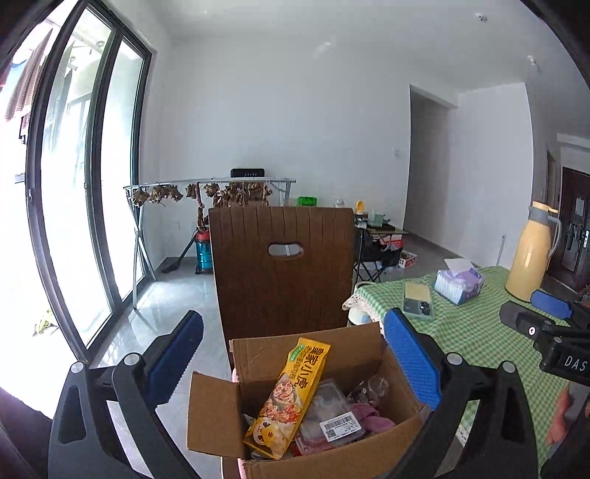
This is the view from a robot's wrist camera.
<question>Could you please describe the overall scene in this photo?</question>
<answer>The photo shows a bright room with white walls, a shiny grey floor and large sliding glass doors on the left. In front, an open cardboard box holding packaged items sits before a brown chair back, with black and blue gripper parts around it. To the right is a table with a patterned cloth, a tissue pack and a pale yellow jug, and a rack hung with brown items stands further back.</answer>
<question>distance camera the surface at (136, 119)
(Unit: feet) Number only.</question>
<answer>4.7</answer>
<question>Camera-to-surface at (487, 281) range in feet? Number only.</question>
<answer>1.8</answer>
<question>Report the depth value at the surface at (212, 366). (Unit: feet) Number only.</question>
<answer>3.6</answer>
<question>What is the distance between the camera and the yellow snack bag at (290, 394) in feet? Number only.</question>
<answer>1.0</answer>
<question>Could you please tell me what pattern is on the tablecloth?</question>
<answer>Green and white checks</answer>
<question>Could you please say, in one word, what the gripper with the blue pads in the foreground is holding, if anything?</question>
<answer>Nothing</answer>
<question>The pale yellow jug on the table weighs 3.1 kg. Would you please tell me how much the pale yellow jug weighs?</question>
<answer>3.1 kg</answer>
